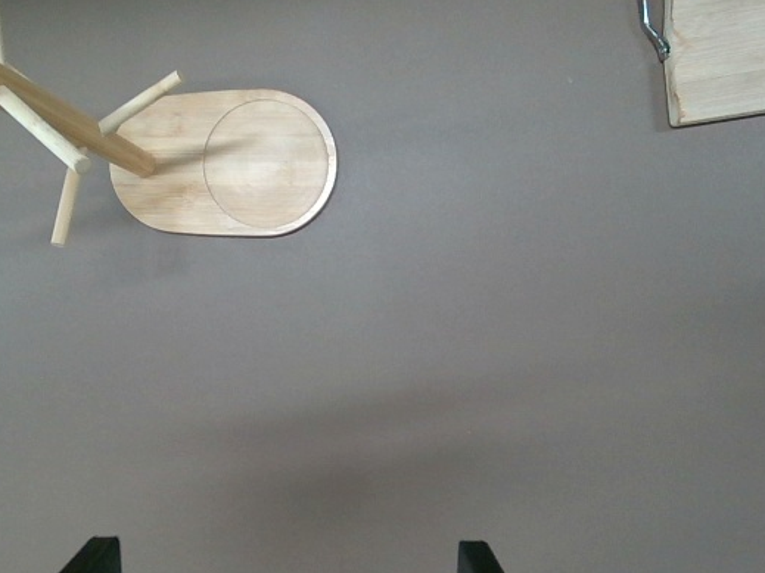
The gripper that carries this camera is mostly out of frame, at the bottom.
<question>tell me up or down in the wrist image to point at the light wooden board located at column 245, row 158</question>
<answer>up</answer>
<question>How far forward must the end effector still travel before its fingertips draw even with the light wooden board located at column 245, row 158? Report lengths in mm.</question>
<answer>395</answer>
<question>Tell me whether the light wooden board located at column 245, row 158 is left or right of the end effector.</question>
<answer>left</answer>
